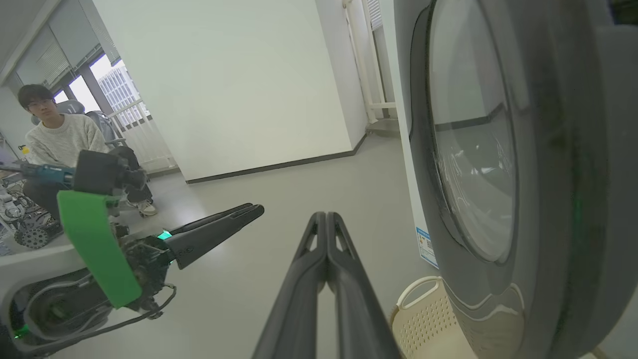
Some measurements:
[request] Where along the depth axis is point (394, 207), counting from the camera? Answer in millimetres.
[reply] 983
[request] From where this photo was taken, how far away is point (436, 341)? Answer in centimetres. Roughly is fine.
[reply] 49
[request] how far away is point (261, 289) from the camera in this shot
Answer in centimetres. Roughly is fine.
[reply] 77
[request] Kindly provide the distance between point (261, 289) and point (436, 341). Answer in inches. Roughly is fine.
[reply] 20
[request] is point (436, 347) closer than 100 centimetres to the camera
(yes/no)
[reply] Yes.
